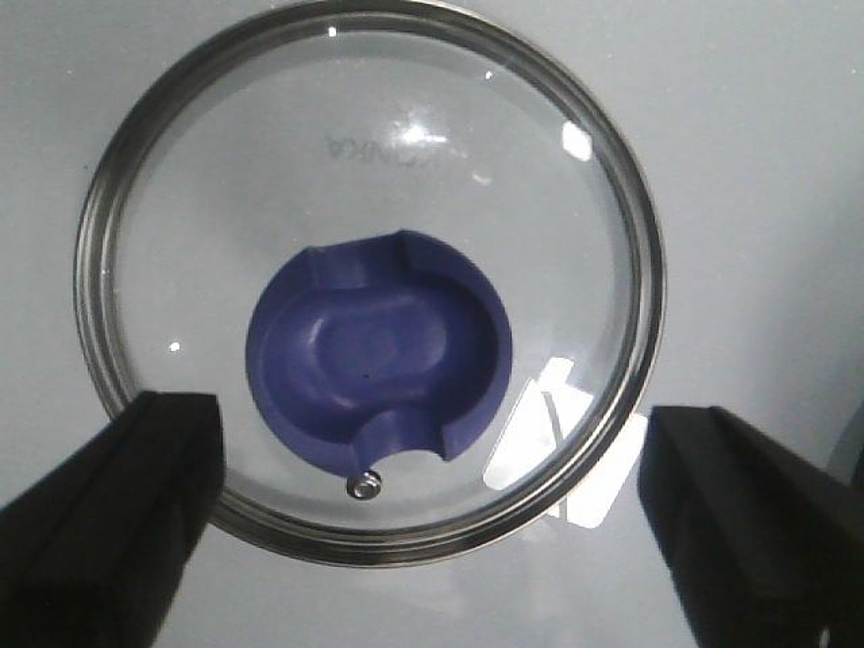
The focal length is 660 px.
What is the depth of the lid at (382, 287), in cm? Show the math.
True size ≈ 17.4 cm
Edges: (172, 68), (572, 485)
Size in the image = √((572 − 172)² + (485 − 68)²) = 578 px
Depth = focal length × true size / size in the image = 660 × 17.4 / 578 = 19.9 cm
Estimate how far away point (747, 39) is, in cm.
19.7
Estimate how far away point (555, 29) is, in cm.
19.3
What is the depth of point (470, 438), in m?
0.154
